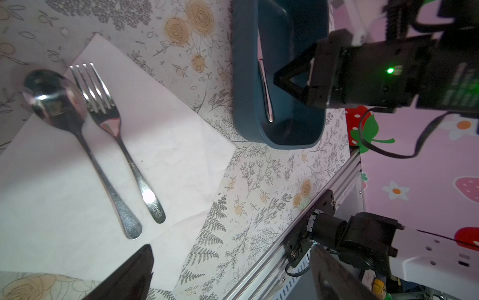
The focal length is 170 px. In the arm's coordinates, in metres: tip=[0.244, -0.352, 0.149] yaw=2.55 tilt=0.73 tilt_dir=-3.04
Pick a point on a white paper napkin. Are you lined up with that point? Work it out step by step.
White paper napkin: at (62, 234)
Spot straight below the gripper: (167, 199)
Gap right in the image: about -0.093 m
Gap up in the image: about -0.017 m
Image right, in the arm's axes = (cos(yaw), sin(yaw)) = (cos(2.55), sin(2.55)) = (-0.830, 0.558)
Image up, in the arm's axes = (-sin(yaw), cos(yaw)) = (-0.558, -0.830)
Move = gap right * image right + gap up * image up = -0.093 * (-0.830, 0.558) + (-0.017) * (-0.558, -0.830) = (0.087, -0.038) m
Target = tip + move = (0.244, -0.352) + (0.087, -0.038) = (0.331, -0.390) m
Distance to move = sqrt(0.087^2 + (-0.038)^2) = 0.095 m
Lined up (within 0.02 m)? 0.095 >= 0.02, so no
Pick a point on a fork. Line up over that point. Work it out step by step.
Fork: at (100, 105)
Spot straight below the gripper: (167, 199)
Gap right in the image: about -0.063 m
Gap up in the image: about 0.097 m
Image right, in the arm's axes = (cos(yaw), sin(yaw)) = (cos(2.55), sin(2.55)) = (-0.830, 0.558)
Image up, in the arm's axes = (-sin(yaw), cos(yaw)) = (-0.558, -0.830)
Move = gap right * image right + gap up * image up = -0.063 * (-0.830, 0.558) + 0.097 * (-0.558, -0.830) = (-0.002, -0.116) m
Target = tip + move = (0.244, -0.352) + (-0.002, -0.116) = (0.242, -0.468) m
Distance to move = sqrt((-0.002)^2 + (-0.116)^2) = 0.116 m
Lined up before moving (within 0.02 m)? 0.116 >= 0.02, so no
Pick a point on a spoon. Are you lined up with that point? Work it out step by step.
Spoon: at (54, 97)
Spot straight below the gripper: (167, 199)
Gap right in the image: about -0.092 m
Gap up in the image: about 0.096 m
Image right, in the arm's axes = (cos(yaw), sin(yaw)) = (cos(2.55), sin(2.55)) = (-0.830, 0.558)
Image up, in the arm's axes = (-sin(yaw), cos(yaw)) = (-0.558, -0.830)
Move = gap right * image right + gap up * image up = -0.092 * (-0.830, 0.558) + 0.096 * (-0.558, -0.830) = (0.023, -0.131) m
Target = tip + move = (0.244, -0.352) + (0.023, -0.131) = (0.267, -0.483) m
Distance to move = sqrt(0.023^2 + (-0.131)^2) = 0.133 m
Lined up (within 0.02 m)? 0.133 >= 0.02, so no
